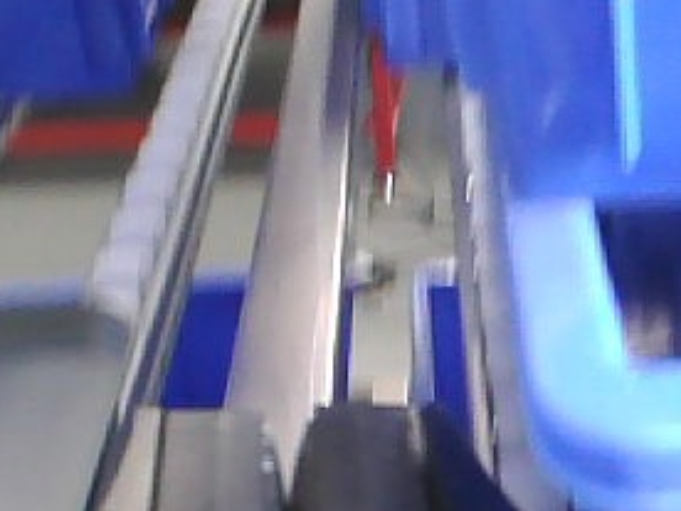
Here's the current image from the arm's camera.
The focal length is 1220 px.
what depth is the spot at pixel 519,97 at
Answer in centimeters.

24.1 centimeters.

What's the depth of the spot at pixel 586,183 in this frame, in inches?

9.7 inches.

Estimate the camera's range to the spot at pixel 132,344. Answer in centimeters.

47.9 centimeters.

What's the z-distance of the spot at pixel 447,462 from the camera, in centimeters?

10.1 centimeters.

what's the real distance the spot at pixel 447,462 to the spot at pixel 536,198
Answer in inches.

6.2 inches.

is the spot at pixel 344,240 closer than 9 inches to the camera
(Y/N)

N.

